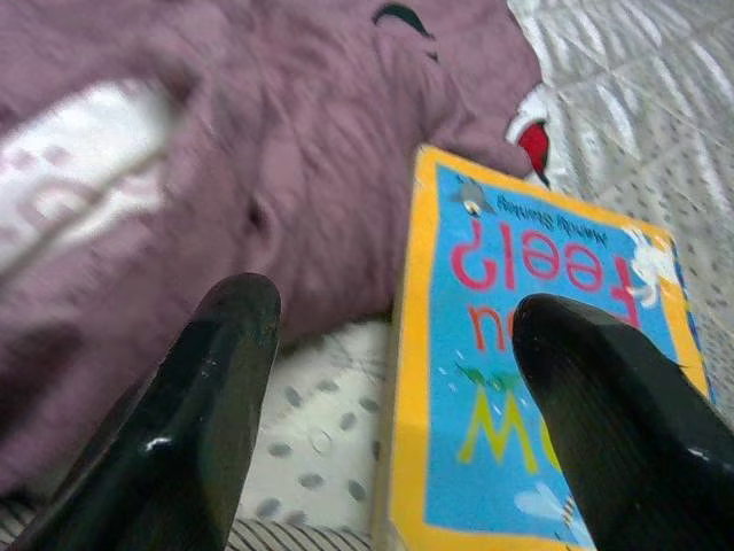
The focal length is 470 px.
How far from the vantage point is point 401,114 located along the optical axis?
0.21 meters

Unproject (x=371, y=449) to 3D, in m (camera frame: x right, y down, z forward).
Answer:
(0.000, 0.068, 0.181)

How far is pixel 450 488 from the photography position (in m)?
0.16

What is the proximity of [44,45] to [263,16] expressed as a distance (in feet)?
0.31

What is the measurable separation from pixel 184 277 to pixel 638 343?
8.9cm

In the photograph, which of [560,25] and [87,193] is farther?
[560,25]

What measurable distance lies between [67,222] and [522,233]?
0.19m

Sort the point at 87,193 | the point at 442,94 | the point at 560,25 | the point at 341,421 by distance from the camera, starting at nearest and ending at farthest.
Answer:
1. the point at 87,193
2. the point at 341,421
3. the point at 442,94
4. the point at 560,25

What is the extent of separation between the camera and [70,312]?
90 millimetres

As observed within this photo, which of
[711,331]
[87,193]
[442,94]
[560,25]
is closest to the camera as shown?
[87,193]

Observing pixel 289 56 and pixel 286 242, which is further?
pixel 289 56

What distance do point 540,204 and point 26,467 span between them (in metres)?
0.23

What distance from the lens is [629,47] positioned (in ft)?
1.55

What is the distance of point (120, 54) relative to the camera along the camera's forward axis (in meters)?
0.14

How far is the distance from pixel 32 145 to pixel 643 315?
25.6 centimetres

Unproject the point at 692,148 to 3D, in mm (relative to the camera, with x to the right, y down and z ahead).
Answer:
(271, -106, 391)

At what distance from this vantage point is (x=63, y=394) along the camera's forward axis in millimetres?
92

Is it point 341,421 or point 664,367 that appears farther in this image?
point 341,421

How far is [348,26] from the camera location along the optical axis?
20.6 cm

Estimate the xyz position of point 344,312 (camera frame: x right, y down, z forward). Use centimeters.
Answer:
(-1.0, 1.4, 17.3)

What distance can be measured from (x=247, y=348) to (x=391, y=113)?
152 millimetres

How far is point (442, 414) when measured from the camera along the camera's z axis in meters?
0.17

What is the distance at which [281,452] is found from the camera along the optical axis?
17.0cm
